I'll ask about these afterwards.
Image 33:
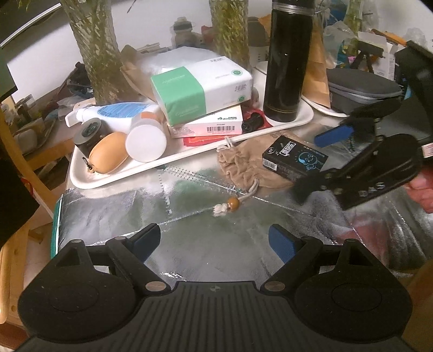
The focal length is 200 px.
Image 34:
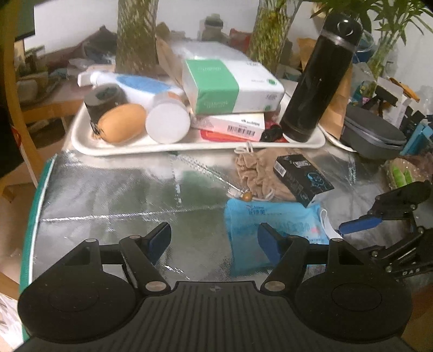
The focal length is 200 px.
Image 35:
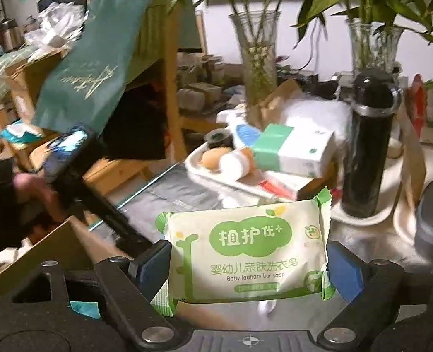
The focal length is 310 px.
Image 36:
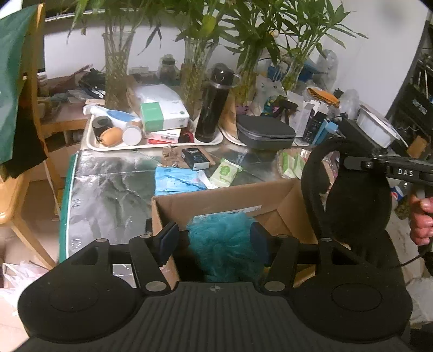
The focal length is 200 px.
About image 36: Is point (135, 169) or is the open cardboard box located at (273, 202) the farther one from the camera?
point (135, 169)

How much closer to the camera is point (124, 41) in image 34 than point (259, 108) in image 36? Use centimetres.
55.6 centimeters

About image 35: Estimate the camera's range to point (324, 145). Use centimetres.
50.2 centimeters

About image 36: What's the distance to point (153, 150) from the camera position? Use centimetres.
54.5 centimeters

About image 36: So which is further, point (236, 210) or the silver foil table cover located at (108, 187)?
the silver foil table cover located at (108, 187)

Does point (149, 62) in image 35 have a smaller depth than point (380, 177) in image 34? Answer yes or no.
no

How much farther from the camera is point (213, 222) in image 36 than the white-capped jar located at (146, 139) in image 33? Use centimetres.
4.1 centimeters

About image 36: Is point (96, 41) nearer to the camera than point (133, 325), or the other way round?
point (133, 325)

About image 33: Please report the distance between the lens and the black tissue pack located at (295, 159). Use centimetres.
22.4 centimeters

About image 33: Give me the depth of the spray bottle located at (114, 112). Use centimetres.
29.3 centimeters

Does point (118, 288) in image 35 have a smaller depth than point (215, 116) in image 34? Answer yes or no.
yes

